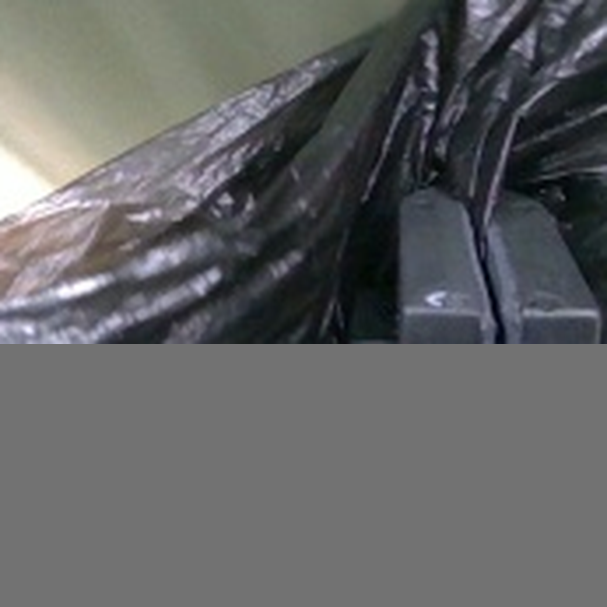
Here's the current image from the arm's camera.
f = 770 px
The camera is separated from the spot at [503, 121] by 0.100 meters.
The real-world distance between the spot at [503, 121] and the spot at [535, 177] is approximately 0.011 meters.
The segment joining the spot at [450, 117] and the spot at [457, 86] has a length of 0.004 meters.
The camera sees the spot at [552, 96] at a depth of 0.101 meters.
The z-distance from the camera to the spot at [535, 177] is 0.106 meters.
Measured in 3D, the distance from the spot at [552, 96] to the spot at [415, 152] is 0.020 meters.
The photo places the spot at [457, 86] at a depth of 0.104 meters.
